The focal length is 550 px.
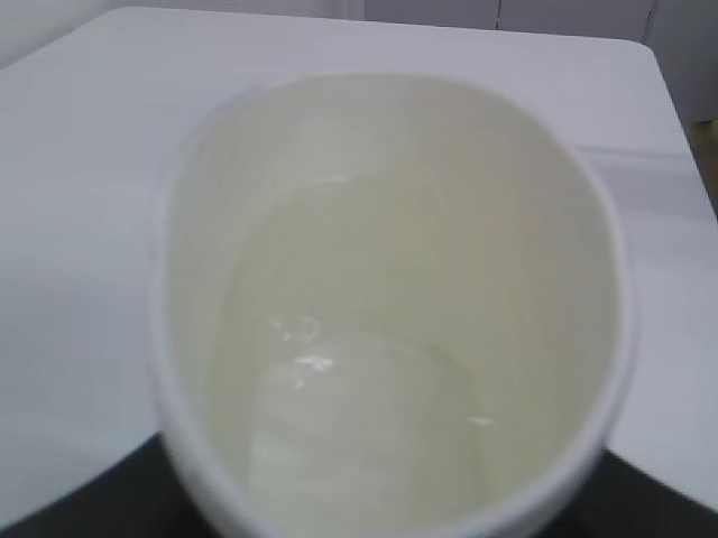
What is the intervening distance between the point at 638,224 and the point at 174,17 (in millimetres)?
501

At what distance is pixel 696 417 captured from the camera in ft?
0.715

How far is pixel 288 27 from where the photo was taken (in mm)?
559

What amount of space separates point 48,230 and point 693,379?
332mm

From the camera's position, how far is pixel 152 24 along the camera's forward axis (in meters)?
0.570

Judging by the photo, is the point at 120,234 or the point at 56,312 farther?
the point at 120,234

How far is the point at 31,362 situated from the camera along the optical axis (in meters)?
0.245

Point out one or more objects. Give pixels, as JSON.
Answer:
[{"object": "water", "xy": [371, 415]}]

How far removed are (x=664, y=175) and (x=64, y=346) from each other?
347 millimetres

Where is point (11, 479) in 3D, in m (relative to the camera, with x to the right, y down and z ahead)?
(-0.128, 0.084, 0.205)

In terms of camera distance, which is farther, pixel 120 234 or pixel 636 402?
pixel 120 234

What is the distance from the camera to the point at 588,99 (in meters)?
0.426

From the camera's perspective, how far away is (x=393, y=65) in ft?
1.580

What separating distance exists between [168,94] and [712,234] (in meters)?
0.390

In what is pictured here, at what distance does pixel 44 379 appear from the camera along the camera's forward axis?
0.781 feet

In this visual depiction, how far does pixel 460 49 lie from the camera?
0.505 metres

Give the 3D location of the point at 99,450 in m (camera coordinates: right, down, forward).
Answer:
(-0.099, 0.076, 0.213)

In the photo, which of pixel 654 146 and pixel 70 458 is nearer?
pixel 70 458
